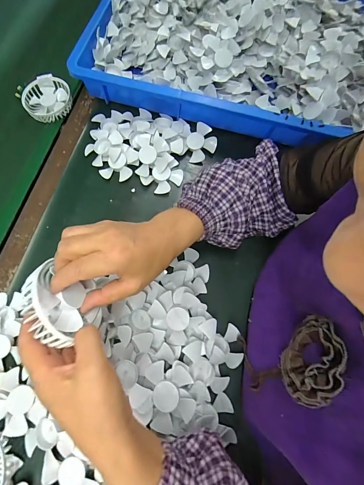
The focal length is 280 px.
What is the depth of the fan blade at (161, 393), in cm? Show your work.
Edges: (161, 360), (161, 435)
True size ≈ 9.4 cm
Size in the image = 435 - 360 = 75 px
Depth = focal length · true size / size in the image = 280 · 9.4 / 75 = 35.1 cm
